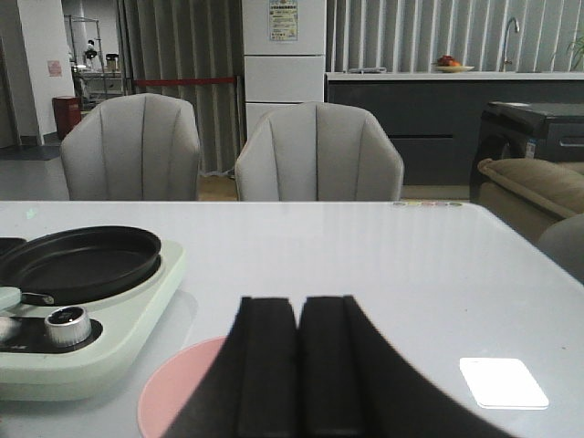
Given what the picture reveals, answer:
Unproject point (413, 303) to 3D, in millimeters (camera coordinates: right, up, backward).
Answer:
(153, -116, -553)

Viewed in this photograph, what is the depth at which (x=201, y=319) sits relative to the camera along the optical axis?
1.675ft

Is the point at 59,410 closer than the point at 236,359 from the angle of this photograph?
No

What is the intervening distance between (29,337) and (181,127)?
49.68 inches

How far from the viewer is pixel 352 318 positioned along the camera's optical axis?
4.02 inches

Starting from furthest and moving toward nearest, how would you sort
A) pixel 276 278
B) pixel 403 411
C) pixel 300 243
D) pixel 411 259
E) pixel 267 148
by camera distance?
pixel 267 148, pixel 300 243, pixel 411 259, pixel 276 278, pixel 403 411

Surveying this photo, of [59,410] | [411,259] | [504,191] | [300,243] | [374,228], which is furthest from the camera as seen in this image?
[504,191]

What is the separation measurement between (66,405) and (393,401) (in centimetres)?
39.8

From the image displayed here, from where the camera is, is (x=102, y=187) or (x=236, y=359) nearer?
(x=236, y=359)

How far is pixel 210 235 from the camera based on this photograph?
0.756 metres

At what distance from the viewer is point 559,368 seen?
0.436 m

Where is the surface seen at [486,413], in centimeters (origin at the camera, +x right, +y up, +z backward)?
(16.6, -17.2, -38.0)

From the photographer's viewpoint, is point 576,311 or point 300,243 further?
point 300,243

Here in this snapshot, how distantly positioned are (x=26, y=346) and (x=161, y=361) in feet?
0.397

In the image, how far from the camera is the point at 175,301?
1.797ft

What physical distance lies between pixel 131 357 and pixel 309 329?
1.100ft

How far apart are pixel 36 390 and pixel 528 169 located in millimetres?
1563

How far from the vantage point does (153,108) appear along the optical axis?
1622mm

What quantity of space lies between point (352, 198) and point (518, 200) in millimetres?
567

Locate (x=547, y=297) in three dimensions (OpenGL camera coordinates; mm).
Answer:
(322, -112, -566)

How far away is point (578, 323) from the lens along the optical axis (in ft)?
1.680

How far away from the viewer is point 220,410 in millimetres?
73

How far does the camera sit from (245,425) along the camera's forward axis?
0.070m
